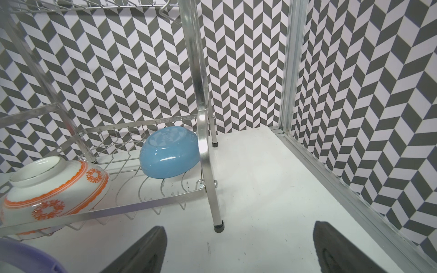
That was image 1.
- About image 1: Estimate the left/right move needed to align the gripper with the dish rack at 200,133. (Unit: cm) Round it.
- 3 cm to the left
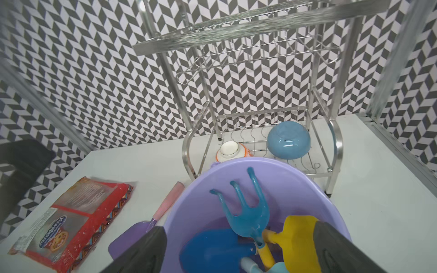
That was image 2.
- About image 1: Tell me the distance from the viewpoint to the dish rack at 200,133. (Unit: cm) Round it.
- 18 cm
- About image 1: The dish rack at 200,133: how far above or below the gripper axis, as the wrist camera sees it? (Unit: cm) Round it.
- 2 cm up
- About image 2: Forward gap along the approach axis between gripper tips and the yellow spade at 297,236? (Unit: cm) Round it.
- 8 cm
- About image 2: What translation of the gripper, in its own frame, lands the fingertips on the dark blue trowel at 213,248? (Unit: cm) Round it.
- 3 cm to the left, 15 cm down, 8 cm forward
